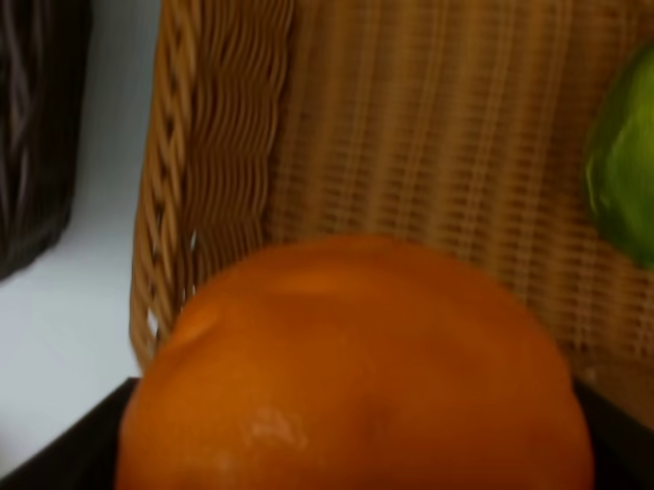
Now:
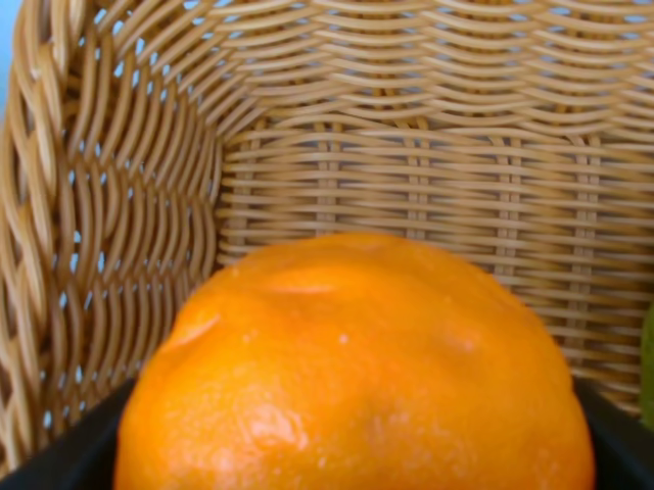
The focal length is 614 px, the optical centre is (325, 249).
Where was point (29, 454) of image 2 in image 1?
on the gripper
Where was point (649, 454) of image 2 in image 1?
on the gripper
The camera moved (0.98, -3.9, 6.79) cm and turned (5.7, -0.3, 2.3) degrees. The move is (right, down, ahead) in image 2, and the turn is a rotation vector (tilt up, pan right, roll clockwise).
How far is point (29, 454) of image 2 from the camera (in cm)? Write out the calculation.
Same point in image 1: it moves with the camera, so can't triangulate
Estimated depth ≈ 8.9 cm
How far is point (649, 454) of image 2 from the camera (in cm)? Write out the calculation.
Same point in image 1: it moves with the camera, so can't triangulate
Estimated depth ≈ 9.0 cm
